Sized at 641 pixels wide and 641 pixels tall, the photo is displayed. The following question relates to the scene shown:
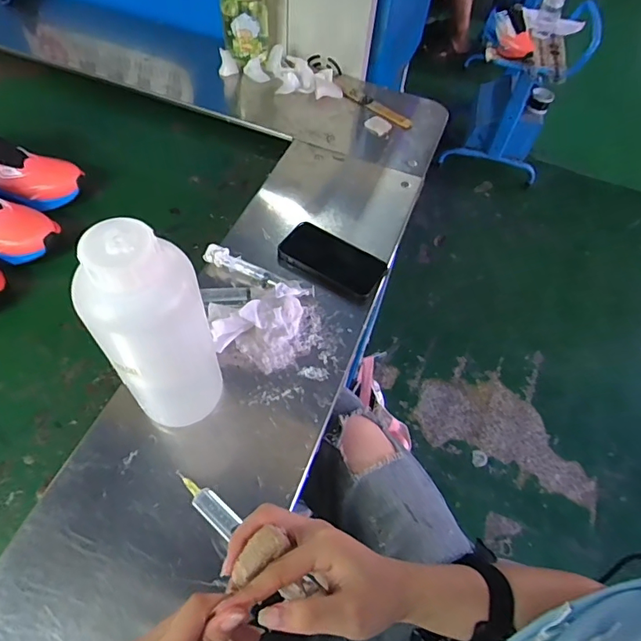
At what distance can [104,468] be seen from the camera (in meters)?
0.479

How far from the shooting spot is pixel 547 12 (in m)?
1.554

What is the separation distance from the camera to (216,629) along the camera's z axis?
0.939ft

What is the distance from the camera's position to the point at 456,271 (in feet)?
5.344

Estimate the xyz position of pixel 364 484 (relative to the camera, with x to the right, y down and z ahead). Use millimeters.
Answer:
(54, 201, 563)

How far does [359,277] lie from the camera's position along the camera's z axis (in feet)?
2.066

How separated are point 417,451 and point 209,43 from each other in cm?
109.1

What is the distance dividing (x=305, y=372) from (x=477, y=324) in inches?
42.22

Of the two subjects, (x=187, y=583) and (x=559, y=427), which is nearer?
(x=187, y=583)

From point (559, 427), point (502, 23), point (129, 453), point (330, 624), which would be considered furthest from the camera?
point (502, 23)

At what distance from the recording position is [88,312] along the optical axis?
341 mm

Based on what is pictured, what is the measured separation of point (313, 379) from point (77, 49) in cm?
107.6

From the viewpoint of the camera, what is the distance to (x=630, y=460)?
1.294 metres

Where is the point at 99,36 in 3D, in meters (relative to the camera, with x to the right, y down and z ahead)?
(-0.514, -0.662, 1.070)

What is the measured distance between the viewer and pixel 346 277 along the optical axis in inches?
24.81

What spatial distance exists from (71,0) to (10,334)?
857 millimetres

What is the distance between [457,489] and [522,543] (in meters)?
0.191

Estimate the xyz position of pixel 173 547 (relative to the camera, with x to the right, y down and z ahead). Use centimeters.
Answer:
(-14.1, 21.8, 44.1)

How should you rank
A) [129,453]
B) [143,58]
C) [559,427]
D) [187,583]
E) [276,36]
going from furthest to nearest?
[559,427]
[143,58]
[276,36]
[129,453]
[187,583]

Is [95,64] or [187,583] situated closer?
[187,583]

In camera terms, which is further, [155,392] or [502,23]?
[502,23]

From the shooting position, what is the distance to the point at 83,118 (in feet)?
2.956

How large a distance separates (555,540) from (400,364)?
60.5 cm
